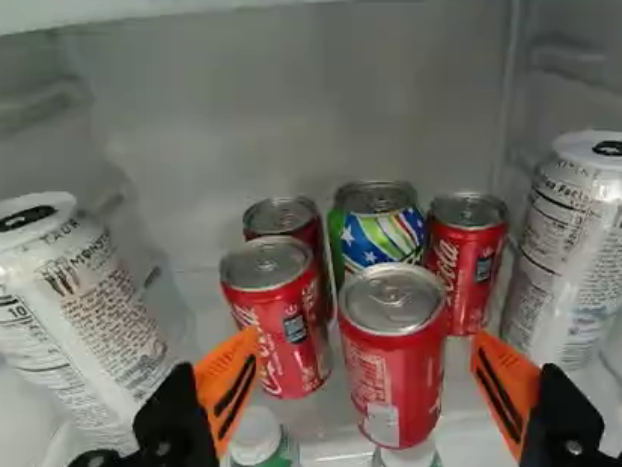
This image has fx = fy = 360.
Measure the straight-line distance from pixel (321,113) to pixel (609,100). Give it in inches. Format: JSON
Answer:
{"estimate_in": 10}
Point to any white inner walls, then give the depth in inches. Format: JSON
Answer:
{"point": [276, 92], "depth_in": 15}
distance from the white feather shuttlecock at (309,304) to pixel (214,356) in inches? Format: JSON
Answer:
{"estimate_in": null}
